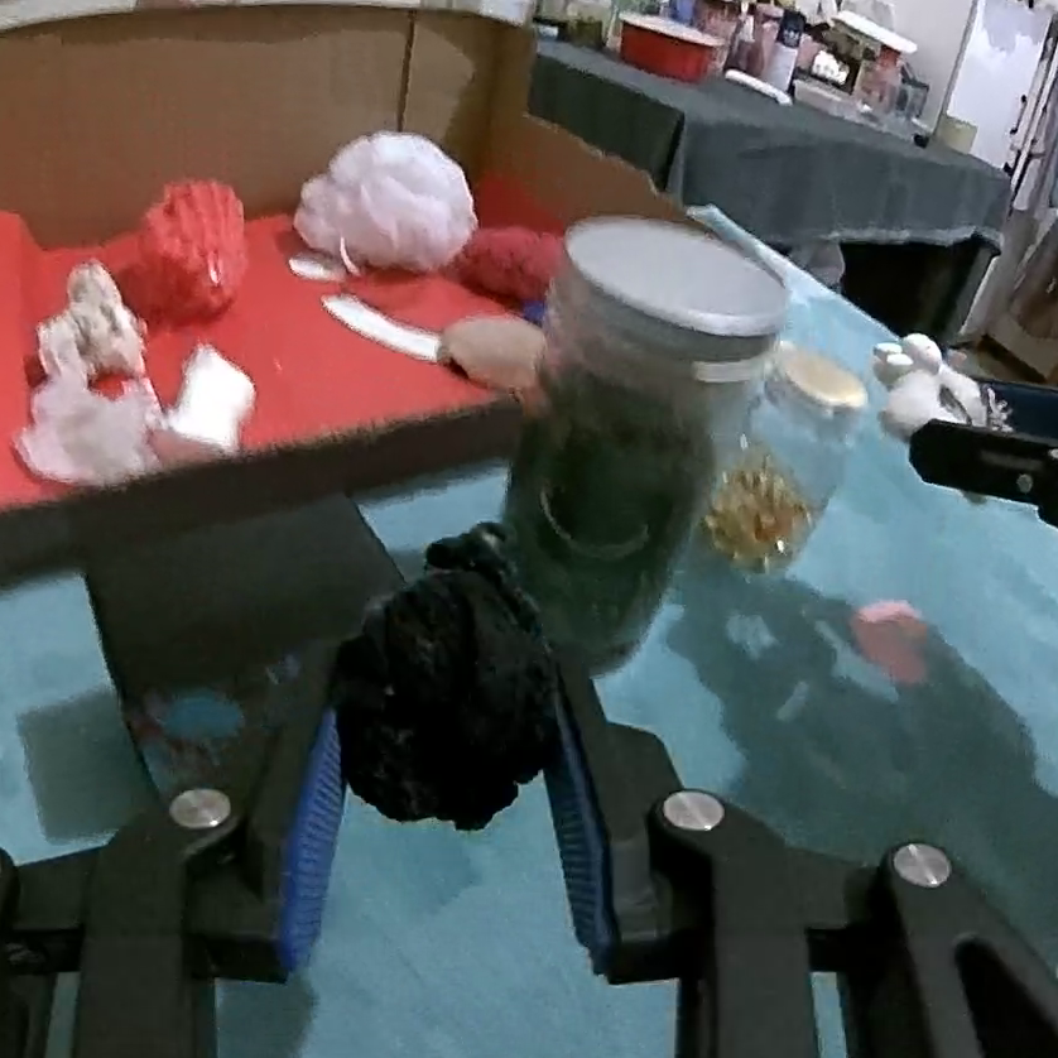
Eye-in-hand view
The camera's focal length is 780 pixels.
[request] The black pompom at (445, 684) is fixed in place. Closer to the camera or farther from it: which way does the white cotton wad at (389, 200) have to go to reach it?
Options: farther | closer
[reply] closer
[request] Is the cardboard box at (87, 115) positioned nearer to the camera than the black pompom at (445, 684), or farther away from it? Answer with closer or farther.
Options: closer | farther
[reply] farther
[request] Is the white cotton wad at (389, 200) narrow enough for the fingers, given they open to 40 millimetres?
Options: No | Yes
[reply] No
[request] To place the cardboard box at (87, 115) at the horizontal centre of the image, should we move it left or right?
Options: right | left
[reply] right
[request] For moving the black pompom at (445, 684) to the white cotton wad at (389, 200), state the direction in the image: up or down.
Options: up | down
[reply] up
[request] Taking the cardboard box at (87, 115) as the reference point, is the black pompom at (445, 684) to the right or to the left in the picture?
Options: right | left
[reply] right
